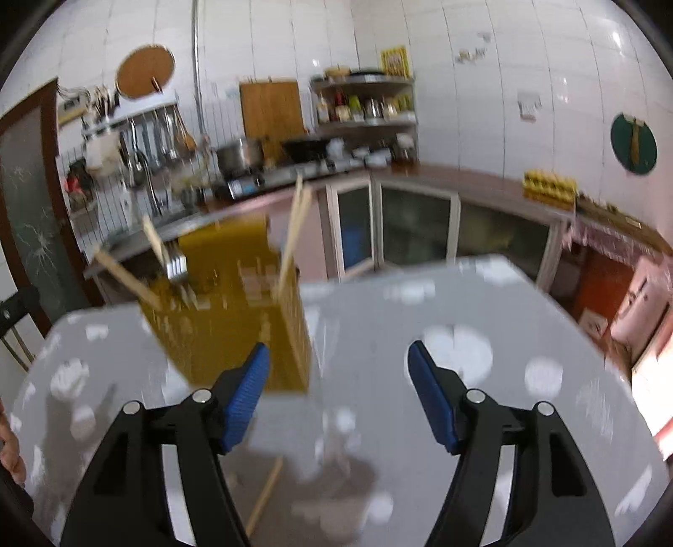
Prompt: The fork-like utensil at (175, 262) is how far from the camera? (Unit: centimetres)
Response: Around 24.9 cm.

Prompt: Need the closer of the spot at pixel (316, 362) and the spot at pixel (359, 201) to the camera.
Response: The spot at pixel (316, 362).

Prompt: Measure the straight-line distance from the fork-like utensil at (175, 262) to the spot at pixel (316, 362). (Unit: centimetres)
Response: Around 20.0 cm.

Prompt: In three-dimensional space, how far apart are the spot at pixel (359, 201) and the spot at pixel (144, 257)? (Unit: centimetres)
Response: Around 115.8 cm.

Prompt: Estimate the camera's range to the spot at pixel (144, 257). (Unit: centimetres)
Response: Around 86.3 cm.

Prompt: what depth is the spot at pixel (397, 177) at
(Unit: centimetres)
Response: Around 128.8 cm.

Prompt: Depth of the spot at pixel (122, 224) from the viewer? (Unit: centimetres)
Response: Around 108.9 cm.

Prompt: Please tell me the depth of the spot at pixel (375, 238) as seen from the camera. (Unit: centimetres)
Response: Around 161.5 cm.

